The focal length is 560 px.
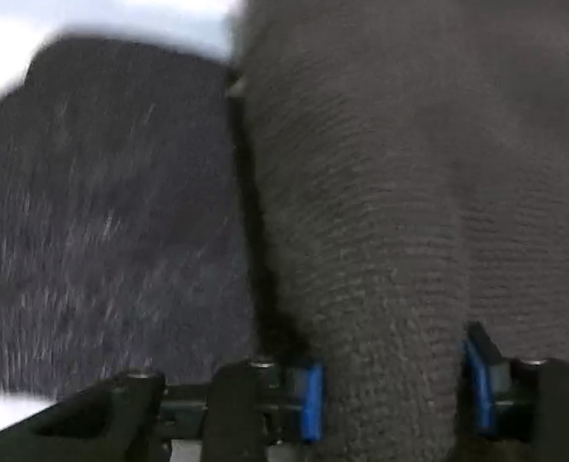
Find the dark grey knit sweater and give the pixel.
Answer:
(462, 135)

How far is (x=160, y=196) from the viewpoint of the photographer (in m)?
0.155

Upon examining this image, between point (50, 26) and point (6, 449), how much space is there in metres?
0.117

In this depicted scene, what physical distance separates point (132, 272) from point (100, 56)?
6.3cm

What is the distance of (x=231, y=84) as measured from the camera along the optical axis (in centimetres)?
18.4

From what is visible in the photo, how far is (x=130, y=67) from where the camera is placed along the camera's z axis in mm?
159

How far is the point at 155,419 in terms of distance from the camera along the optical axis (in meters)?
0.088

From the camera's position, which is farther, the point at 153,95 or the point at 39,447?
the point at 153,95

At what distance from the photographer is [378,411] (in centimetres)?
10.9

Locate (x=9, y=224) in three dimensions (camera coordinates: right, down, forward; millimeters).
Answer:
(-68, -1, 125)

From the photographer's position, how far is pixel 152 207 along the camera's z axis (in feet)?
0.501

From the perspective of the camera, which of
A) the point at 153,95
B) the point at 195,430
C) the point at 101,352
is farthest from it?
the point at 153,95

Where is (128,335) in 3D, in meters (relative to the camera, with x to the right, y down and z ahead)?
(-0.040, 0.026, 0.137)

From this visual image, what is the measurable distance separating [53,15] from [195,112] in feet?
0.179

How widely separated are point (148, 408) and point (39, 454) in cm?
2.1

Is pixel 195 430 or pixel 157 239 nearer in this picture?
pixel 195 430

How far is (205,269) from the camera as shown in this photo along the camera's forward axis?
0.155 meters

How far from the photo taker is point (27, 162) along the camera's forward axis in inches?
5.20
